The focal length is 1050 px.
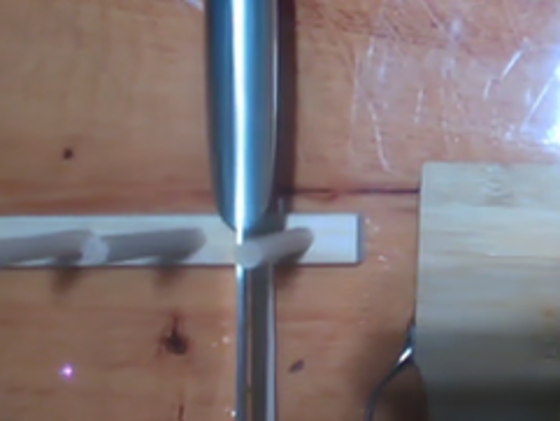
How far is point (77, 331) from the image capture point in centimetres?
44.6

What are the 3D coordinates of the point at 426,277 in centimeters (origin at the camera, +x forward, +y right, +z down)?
(40.0, 5.6, 2.6)

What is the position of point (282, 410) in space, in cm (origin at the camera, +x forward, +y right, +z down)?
(42.8, 0.1, 8.1)

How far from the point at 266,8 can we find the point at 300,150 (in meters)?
0.104

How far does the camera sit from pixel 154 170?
43.9 cm

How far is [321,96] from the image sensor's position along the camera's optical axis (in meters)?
0.425

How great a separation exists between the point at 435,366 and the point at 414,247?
0.161 ft

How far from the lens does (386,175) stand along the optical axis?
0.420 m

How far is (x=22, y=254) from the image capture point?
0.367 m

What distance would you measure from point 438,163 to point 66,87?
6.14 inches

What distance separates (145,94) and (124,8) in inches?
1.40

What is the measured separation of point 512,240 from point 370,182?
6.3 centimetres

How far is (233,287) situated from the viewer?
0.432 meters

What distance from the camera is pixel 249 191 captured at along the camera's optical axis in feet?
1.097

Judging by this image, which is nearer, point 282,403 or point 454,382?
point 454,382

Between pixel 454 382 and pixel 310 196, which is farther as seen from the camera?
pixel 310 196

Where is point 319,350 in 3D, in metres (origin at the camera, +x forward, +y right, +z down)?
(0.425, 0.016, 0.056)

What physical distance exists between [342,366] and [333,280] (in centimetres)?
3.5

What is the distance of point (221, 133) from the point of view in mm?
336

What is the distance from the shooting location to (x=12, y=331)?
45.1cm
